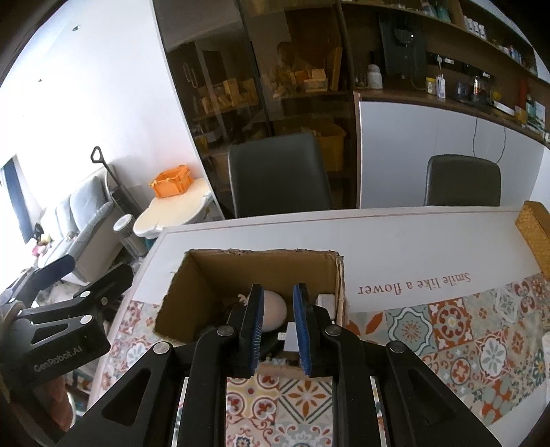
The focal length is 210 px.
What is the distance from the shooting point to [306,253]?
27.4 cm

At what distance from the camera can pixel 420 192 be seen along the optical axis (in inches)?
35.96

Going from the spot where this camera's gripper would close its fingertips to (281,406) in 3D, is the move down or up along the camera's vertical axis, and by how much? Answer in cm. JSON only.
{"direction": "down", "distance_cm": 22.8}

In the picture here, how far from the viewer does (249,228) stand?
1.899 feet

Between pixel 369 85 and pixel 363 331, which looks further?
pixel 369 85

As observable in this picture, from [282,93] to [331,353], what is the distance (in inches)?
42.64

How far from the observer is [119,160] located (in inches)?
57.60

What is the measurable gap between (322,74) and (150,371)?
1167 mm

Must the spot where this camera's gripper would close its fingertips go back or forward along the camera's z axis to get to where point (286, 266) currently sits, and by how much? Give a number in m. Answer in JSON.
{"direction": "forward", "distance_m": 0.167}

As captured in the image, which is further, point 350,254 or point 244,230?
point 244,230

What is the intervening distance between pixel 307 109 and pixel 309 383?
1.11 meters

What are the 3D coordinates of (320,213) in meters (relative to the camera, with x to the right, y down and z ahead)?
(0.114, -0.064, 0.566)

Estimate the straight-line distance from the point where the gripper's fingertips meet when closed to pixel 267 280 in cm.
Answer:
20.4

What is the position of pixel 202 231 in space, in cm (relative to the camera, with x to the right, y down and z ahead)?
(-22.8, -1.7, 61.2)

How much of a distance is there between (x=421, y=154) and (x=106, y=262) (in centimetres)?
247.3

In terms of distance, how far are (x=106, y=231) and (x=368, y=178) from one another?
82.83 inches

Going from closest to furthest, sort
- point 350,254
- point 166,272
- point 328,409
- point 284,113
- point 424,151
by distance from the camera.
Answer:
1. point 328,409
2. point 350,254
3. point 166,272
4. point 424,151
5. point 284,113

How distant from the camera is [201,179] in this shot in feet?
4.96

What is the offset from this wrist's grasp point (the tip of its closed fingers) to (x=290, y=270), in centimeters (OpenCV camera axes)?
(1.7, 1.1, 17.4)

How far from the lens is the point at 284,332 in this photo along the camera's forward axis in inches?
12.46

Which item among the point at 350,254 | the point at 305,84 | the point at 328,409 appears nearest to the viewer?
the point at 328,409

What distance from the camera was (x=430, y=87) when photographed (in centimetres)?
73.9

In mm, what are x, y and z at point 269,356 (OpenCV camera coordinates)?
(-14, 196, 307)

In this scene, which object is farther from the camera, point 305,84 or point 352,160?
point 352,160

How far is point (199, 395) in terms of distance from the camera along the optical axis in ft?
0.14

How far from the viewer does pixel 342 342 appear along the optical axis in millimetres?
67

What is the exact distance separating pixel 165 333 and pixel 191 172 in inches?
59.98
